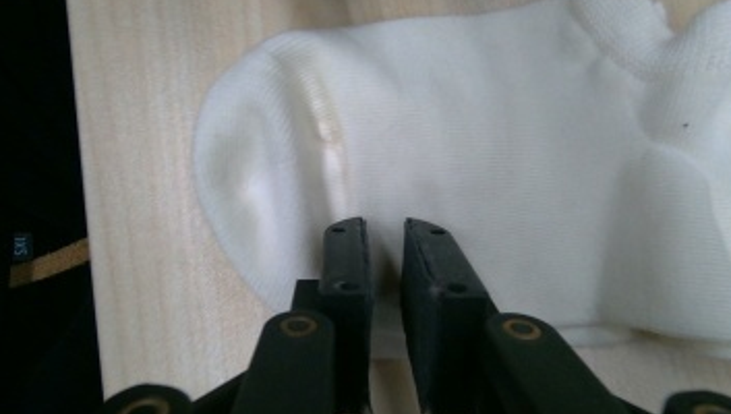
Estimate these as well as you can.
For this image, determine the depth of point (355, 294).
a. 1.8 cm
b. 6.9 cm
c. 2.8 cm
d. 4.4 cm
b
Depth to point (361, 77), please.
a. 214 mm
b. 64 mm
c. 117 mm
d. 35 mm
c
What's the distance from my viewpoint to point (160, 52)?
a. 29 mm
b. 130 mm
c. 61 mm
b
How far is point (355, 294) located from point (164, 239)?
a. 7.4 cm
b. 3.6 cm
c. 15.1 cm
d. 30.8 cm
a
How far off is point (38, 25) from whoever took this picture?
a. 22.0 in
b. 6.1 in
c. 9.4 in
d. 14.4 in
c
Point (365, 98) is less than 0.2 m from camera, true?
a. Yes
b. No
a
